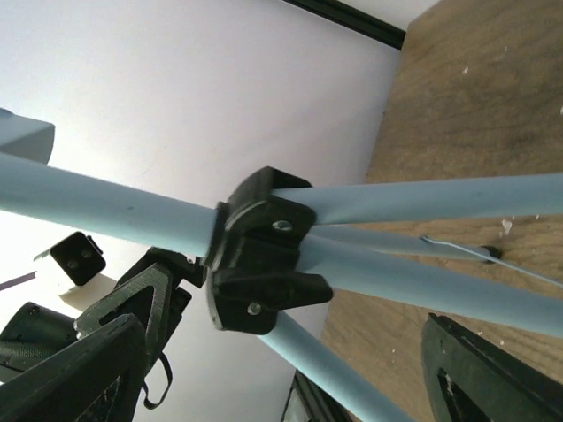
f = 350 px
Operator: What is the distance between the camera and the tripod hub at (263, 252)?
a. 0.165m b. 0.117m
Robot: b
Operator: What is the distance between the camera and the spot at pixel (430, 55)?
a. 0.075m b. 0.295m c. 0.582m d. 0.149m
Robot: c
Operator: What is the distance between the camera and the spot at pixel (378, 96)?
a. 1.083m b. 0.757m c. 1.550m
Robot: b
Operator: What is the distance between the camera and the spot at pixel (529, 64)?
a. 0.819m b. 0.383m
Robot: b
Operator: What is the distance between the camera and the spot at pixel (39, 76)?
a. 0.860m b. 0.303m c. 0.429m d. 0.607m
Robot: d
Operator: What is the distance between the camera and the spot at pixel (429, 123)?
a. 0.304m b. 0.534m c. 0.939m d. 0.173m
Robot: b
